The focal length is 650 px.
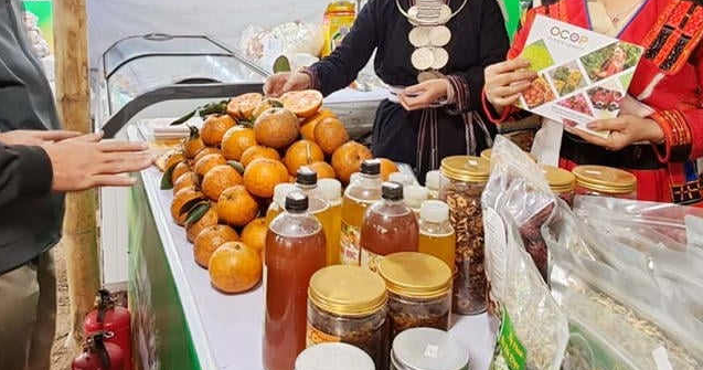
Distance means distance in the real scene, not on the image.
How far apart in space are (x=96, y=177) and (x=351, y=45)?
1213mm

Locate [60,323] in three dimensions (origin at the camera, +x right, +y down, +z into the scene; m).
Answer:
(-1.56, 0.73, 3.46)

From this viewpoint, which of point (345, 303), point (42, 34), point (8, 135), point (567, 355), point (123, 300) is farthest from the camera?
point (42, 34)

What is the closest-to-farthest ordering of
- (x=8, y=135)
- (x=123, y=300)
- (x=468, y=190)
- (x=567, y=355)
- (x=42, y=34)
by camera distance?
(x=567, y=355) → (x=468, y=190) → (x=8, y=135) → (x=123, y=300) → (x=42, y=34)

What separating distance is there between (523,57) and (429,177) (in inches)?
18.2

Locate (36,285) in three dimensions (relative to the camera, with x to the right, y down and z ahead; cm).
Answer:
(-92, 29, 189)

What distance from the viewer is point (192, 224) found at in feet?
4.77

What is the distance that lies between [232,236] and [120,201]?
202cm

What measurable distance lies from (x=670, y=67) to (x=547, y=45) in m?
0.28

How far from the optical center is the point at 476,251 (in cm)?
113

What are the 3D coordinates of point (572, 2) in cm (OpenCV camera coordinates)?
(56, -46, 166)

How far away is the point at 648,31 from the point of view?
5.05 ft

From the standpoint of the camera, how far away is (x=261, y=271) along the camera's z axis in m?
1.28

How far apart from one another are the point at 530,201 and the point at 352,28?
1.51 metres

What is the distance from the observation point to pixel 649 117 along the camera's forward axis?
149 cm

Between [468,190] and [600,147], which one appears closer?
[468,190]

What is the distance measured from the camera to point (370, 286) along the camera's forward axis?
828mm

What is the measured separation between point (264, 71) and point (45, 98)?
2.59 meters

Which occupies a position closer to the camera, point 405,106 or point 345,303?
point 345,303

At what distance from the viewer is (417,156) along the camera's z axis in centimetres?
217

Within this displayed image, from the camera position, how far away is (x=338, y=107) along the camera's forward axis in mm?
3194

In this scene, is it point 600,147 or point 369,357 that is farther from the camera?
point 600,147

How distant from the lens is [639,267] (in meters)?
0.78
